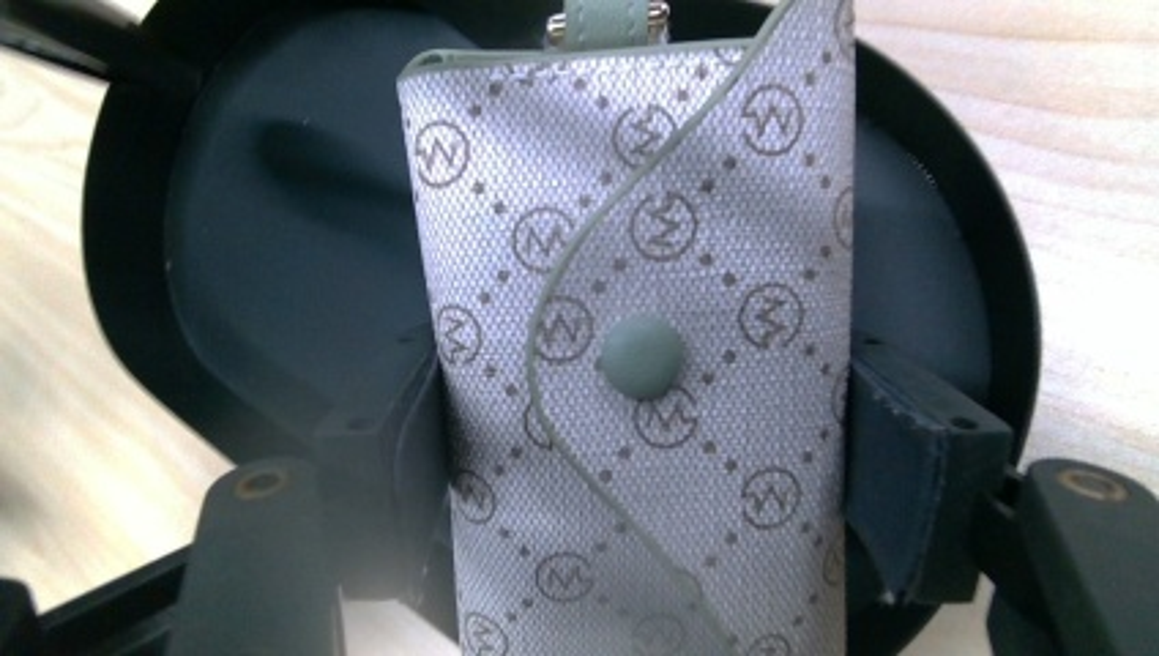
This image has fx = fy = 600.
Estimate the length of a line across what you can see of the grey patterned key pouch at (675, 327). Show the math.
Actual size ≈ 5.5 cm
Endpoints: (435, 327), (848, 327)
Apparent size = 848 − 435 = 413 px
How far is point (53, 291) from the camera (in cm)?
27.4
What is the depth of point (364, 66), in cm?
19.9
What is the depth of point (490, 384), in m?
0.079
